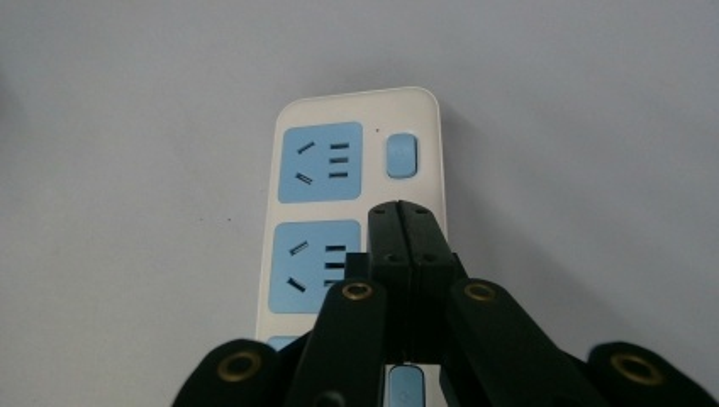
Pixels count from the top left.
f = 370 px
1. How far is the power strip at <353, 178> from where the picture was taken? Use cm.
14.3
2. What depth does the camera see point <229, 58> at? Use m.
0.218
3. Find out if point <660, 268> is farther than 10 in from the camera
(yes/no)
No
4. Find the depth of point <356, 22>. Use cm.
20.4
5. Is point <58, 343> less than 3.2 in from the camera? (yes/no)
No
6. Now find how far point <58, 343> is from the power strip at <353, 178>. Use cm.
17.5
